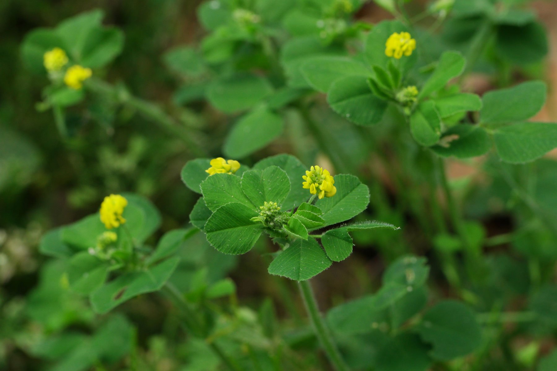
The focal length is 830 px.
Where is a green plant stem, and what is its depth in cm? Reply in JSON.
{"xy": [148, 113], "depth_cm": 16.3}
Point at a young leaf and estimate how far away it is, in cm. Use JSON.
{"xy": [131, 285], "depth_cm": 12.4}
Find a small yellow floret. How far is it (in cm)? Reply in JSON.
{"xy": [113, 211], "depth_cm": 12.3}
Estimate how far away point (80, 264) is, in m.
0.130
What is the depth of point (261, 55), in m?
0.156
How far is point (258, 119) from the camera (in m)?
0.151
